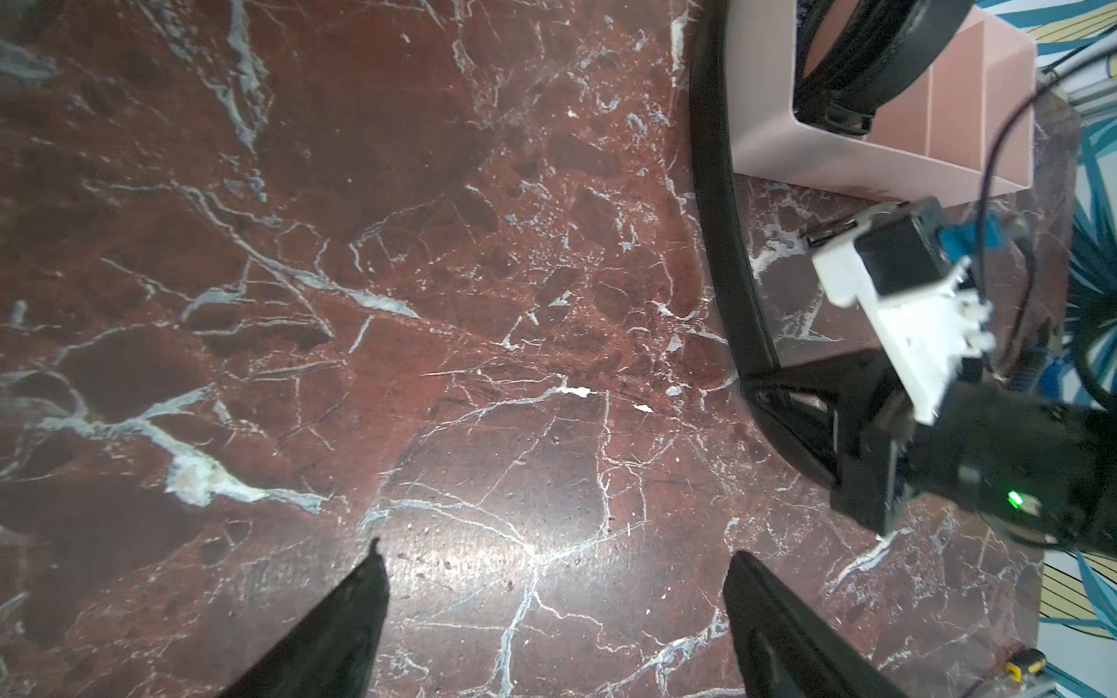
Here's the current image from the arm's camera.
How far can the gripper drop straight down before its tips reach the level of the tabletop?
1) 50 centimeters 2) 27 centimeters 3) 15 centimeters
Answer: 3
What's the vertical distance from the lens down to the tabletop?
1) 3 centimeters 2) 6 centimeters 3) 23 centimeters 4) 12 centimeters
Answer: 3
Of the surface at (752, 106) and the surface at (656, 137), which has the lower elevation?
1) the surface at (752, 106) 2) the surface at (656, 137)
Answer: 2
